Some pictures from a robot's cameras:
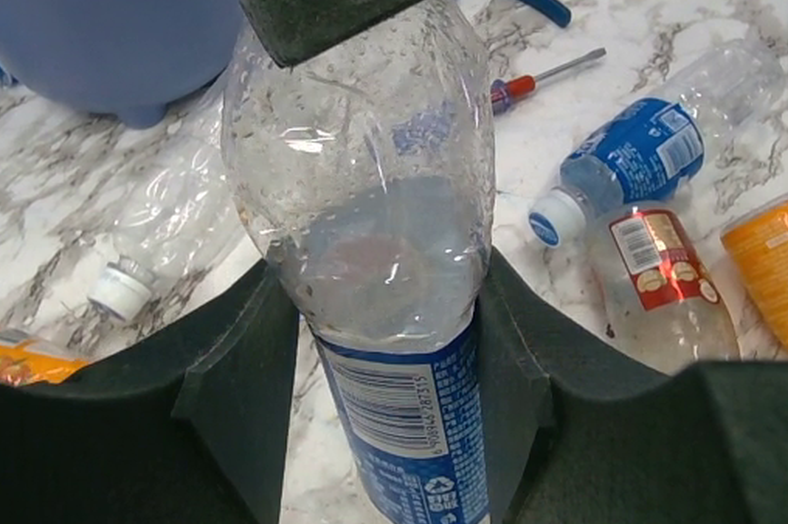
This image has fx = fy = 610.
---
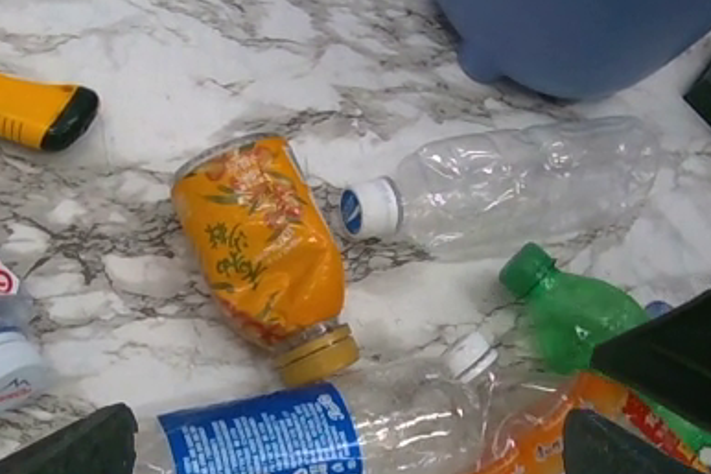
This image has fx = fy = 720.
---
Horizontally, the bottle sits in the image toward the right.
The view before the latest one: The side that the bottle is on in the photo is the right.
